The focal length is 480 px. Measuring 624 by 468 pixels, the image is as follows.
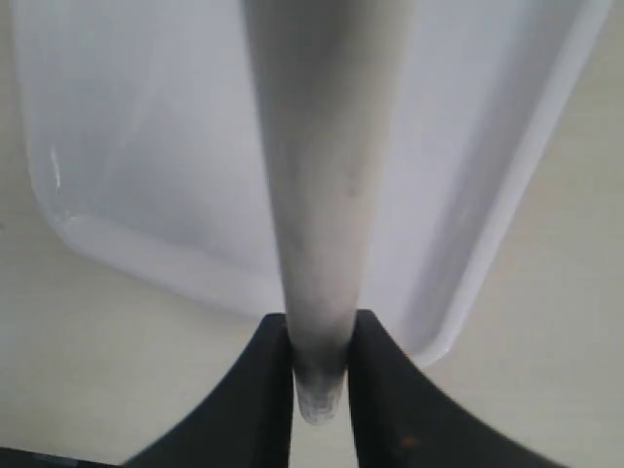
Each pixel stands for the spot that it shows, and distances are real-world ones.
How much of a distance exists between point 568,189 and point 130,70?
158 mm

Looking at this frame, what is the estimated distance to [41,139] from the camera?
0.694ft

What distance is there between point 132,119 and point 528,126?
145mm

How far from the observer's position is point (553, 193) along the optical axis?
15.1 cm

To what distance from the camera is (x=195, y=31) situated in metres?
0.167

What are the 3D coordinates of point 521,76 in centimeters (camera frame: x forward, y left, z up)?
(14.0, -6.1, 4.0)

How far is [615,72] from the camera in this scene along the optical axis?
132mm

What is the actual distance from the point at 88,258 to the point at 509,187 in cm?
19.7

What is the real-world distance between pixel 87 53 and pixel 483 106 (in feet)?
0.479

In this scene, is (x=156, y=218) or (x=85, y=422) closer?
(x=156, y=218)

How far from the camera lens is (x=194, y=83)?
176mm

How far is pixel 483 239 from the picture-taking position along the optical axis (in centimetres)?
16.6

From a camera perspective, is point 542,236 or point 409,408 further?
point 542,236

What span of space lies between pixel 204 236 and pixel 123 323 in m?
0.087

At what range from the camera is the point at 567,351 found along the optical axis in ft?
0.571

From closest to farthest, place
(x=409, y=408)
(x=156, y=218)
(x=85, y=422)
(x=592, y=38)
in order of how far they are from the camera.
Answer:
(x=409, y=408)
(x=592, y=38)
(x=156, y=218)
(x=85, y=422)

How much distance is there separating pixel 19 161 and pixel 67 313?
0.298 ft

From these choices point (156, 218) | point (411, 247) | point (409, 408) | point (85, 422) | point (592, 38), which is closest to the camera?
point (409, 408)

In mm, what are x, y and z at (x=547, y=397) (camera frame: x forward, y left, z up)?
(186, -91, -69)

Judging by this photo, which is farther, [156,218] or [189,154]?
[156,218]

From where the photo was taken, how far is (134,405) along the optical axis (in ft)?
0.954

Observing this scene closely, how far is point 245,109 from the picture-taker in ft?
0.572

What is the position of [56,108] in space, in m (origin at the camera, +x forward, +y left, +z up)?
(0.202, 0.106, 0.044)
